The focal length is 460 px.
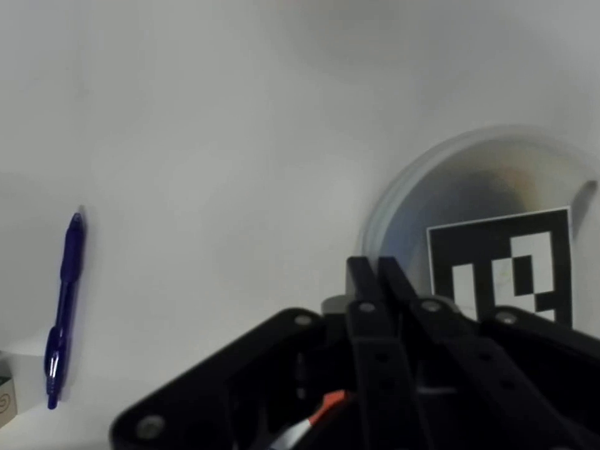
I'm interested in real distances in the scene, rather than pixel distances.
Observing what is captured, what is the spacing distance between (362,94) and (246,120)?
6.9 centimetres

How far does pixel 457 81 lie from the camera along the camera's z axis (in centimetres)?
25.0

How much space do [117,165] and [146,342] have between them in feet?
0.391

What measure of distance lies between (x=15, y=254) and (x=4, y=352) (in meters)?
0.076

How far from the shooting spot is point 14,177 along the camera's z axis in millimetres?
302

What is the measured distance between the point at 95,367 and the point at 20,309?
0.067 metres

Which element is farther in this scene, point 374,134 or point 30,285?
point 30,285

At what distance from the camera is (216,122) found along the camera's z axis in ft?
0.900

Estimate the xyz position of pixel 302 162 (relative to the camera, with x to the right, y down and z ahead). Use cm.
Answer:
(0.2, -3.7, 27.1)

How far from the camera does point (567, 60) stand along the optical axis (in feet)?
0.787

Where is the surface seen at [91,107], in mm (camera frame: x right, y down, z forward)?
(-130, -73, 285)

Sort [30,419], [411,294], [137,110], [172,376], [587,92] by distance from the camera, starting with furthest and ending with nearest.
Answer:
1. [30,419]
2. [172,376]
3. [137,110]
4. [587,92]
5. [411,294]

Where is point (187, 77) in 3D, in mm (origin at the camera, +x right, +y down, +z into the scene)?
(-67, -88, 272)

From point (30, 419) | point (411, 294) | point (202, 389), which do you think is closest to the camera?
point (202, 389)

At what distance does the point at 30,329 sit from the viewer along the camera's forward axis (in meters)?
0.321

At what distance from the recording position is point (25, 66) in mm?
286

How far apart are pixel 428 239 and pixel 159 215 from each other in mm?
174

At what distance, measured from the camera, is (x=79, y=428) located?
1.070 ft

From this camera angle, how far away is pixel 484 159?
0.640ft

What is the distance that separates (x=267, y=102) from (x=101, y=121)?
0.107 metres

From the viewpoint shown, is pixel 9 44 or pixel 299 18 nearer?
pixel 299 18

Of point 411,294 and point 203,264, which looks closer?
point 411,294

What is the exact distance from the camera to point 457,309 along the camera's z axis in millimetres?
129
